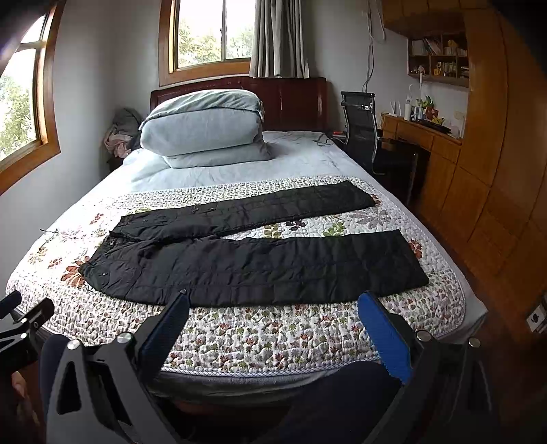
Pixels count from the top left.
### How far off is the point at (147, 270) from whoever took this picture? Tell me briefly.
The point at (147, 270) sits 47.0 centimeters from the camera.

### How far off is the point at (144, 86) from whoever took this picture? Tell me briefly.
The point at (144, 86) sits 156.2 centimeters from the camera.

### How far off is the point at (200, 386) from whoever took this picture? Tell me briefly.
The point at (200, 386) sits 31.9 centimeters from the camera.

### How far off is the point at (164, 262) from whoever took this picture? Tell me briefly.
The point at (164, 262) sits 50.2 centimeters from the camera.

### How far off is the point at (235, 396) from whoever took this picture? Tell me briefly.
The point at (235, 396) sits 34.0 centimeters from the camera.

